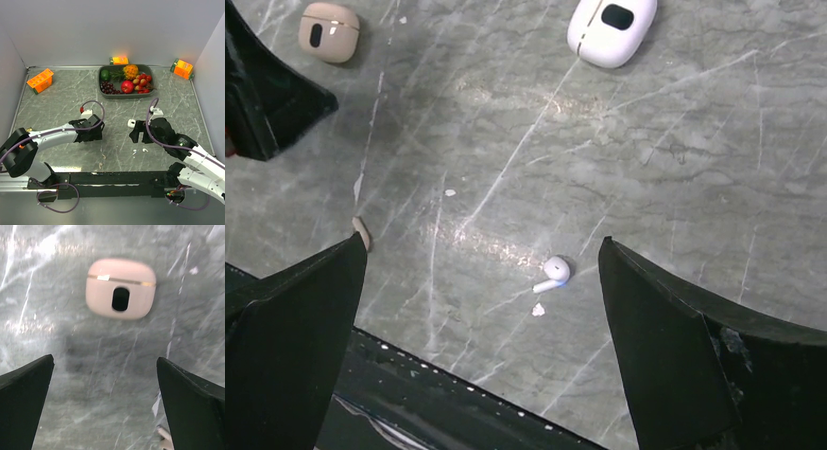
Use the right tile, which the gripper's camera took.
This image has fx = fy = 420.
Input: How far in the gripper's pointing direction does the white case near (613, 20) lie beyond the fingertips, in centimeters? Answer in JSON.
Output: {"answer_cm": 15.5}
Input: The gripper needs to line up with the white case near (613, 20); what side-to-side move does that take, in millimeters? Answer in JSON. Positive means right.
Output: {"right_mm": 73}
